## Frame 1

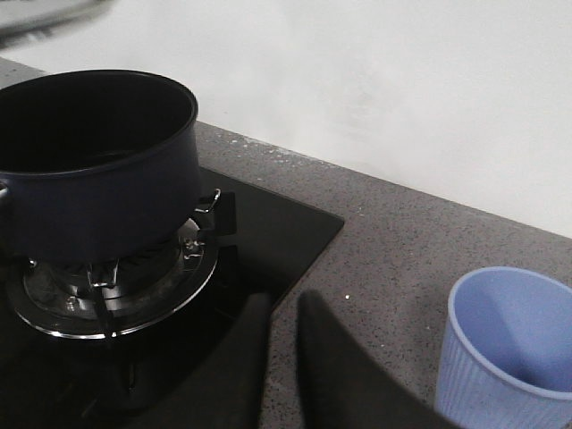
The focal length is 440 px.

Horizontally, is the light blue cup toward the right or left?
right
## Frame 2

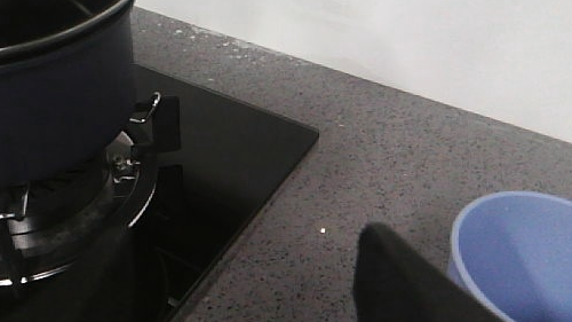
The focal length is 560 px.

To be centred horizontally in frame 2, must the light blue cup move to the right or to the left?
left
